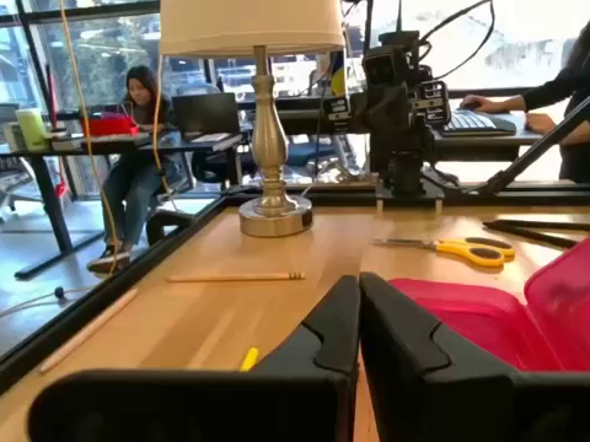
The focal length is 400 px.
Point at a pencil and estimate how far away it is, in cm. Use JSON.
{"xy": [78, 339], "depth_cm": 39.9}
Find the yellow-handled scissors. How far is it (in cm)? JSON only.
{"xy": [487, 252], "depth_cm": 53.8}
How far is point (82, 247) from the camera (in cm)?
340.2
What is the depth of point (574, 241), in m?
0.560
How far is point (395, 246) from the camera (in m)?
0.585
